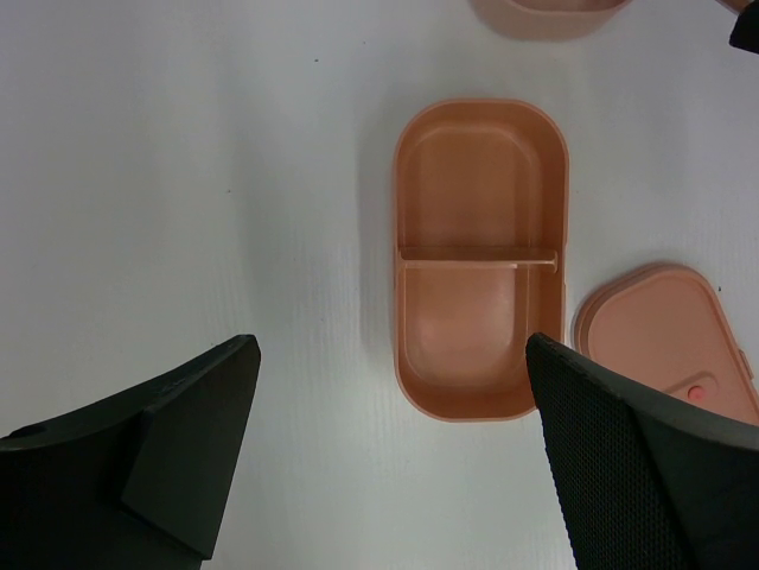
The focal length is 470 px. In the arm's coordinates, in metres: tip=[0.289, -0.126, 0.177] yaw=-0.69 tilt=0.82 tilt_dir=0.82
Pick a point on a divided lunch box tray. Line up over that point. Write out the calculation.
Divided lunch box tray: pixel (480, 163)
Where the gripper would land: (377, 300)
Gap right in the picture ≈ 0.068 m
Gap up in the picture ≈ 0.089 m
Picture right, in the arm's axes = (cos(yaw), sin(yaw)) = (cos(-0.69), sin(-0.69)) = (0.771, -0.637)
Picture up, in the arm's axes = (-sin(yaw), cos(yaw)) = (0.637, 0.771)
Move = gap right · picture right + gap up · picture up = 0.068 · (0.771, -0.637) + 0.089 · (0.637, 0.771) = (0.109, 0.025) m
Target = tip + move = (0.289, -0.126) + (0.109, 0.025) = (0.398, -0.101) m
Length of the move = √(0.109² + 0.025²) = 0.112 m
Lined up before the move (within 0.02 m)? 0.112 ≥ 0.02, so no
